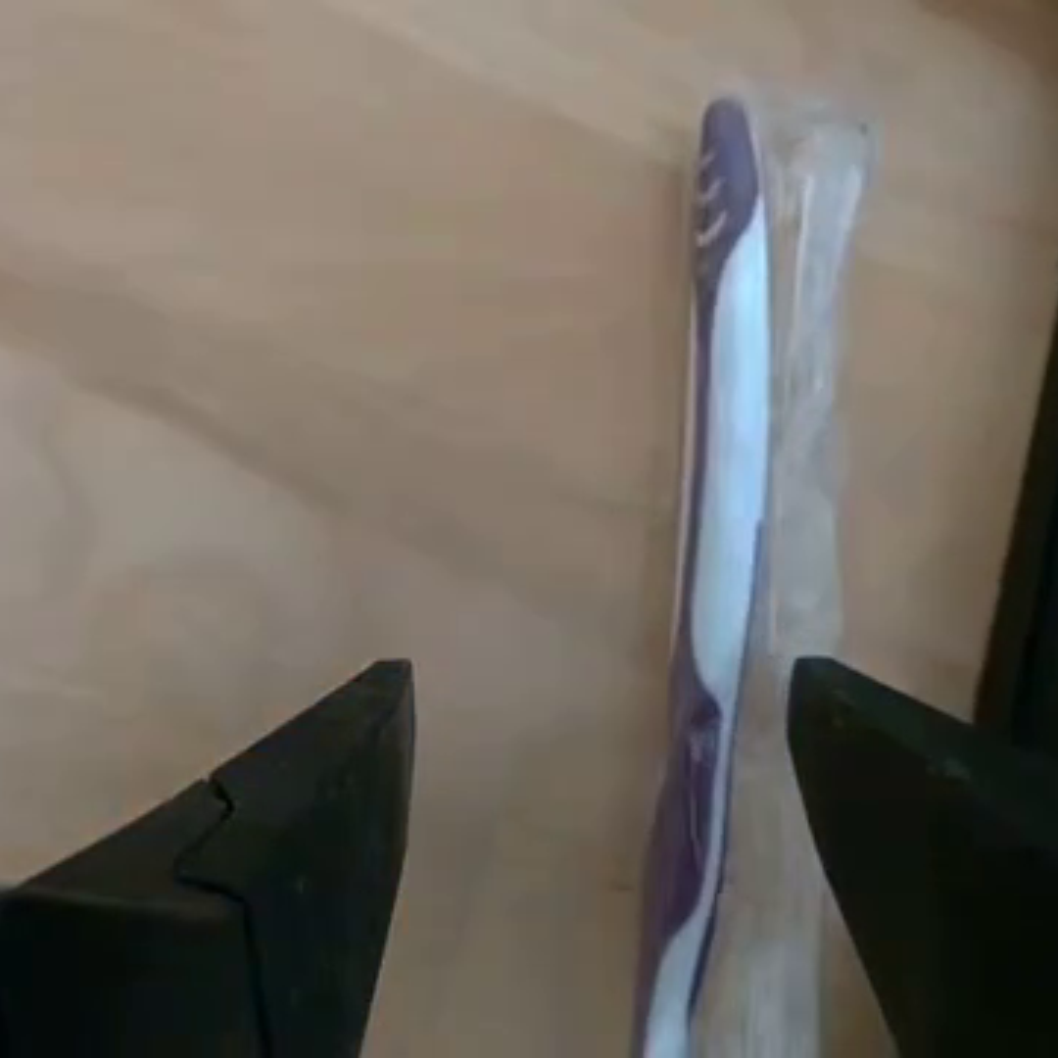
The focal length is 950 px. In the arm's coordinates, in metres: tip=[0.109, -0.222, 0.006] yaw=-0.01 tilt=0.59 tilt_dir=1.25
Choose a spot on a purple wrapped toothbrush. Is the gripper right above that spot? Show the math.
Purple wrapped toothbrush: at (718, 559)
Going straight down, the gripper lands at: (572, 696)
Gap right in the picture ≈ 0.017 m
Gap up in the picture ≈ 0.016 m
Picture right, in the arm's axes = (cos(yaw), sin(yaw)) = (cos(-0.01), sin(-0.01)) = (1.000, -0.010)
Picture up, in the arm's axes = (-sin(yaw), cos(yaw)) = (0.010, 1.000)
Move = gap right · picture right + gap up · picture up = 0.017 · (1.000, -0.010) + 0.016 · (0.010, 1.000) = (0.017, 0.016) m
Goal = tip + move = (0.109, -0.222) + (0.017, 0.016) = (0.126, -0.206) m
Distance to move = √(0.017² + 0.016²) = 0.023 m
Lined up (within 0.02 m)? 0.023 ≥ 0.02, so no
